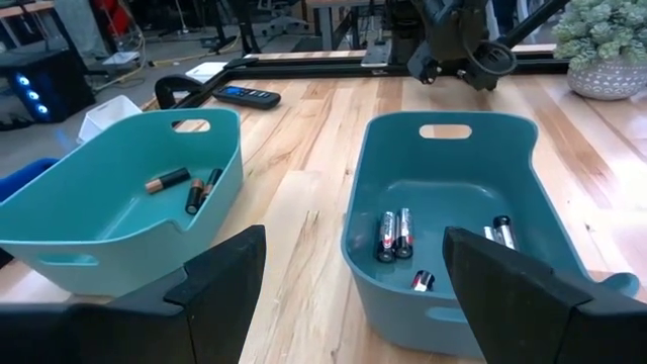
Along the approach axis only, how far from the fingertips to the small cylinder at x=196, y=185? 9in
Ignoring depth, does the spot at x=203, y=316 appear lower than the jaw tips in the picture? yes
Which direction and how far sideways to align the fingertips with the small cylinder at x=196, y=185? left 6in
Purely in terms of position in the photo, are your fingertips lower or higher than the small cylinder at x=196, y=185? lower
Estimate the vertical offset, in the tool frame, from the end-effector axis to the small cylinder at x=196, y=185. down 3in
